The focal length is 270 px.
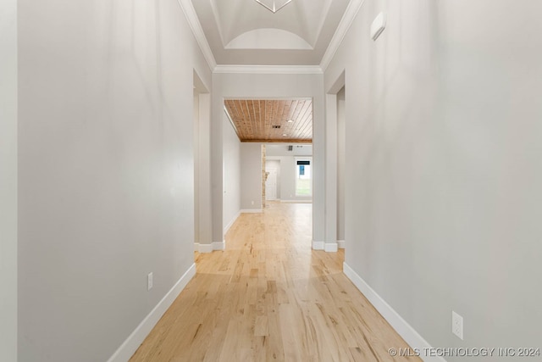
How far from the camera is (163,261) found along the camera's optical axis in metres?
2.15

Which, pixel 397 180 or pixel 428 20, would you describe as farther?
pixel 397 180

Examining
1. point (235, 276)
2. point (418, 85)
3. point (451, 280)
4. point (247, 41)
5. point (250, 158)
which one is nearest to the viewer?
point (451, 280)

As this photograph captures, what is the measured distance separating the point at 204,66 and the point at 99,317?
3.17 meters

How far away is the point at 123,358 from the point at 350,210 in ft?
7.51

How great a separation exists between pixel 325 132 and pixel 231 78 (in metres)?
1.65

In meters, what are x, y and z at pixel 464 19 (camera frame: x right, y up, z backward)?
(0.90, 0.74, -1.27)

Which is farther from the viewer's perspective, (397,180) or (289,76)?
(289,76)

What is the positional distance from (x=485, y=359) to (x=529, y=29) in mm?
1304

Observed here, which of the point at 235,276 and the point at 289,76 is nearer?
the point at 235,276

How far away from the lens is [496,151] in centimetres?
110

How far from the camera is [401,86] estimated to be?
6.07 feet

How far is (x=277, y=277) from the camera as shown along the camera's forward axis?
9.80ft

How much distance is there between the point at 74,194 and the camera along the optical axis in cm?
114

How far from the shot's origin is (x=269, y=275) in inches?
121

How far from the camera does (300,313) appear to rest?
216cm

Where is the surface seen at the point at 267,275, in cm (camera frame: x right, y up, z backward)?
(-4, -105, -307)

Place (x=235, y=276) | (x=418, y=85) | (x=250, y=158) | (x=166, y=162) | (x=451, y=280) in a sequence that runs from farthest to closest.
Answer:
(x=250, y=158), (x=235, y=276), (x=166, y=162), (x=418, y=85), (x=451, y=280)

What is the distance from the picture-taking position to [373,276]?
2.31 metres

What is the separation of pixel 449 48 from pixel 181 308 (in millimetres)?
2522

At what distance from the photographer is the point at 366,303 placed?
234 centimetres

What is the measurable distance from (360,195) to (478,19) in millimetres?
1665

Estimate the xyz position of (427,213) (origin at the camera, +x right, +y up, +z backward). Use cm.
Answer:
(89, -18, -156)
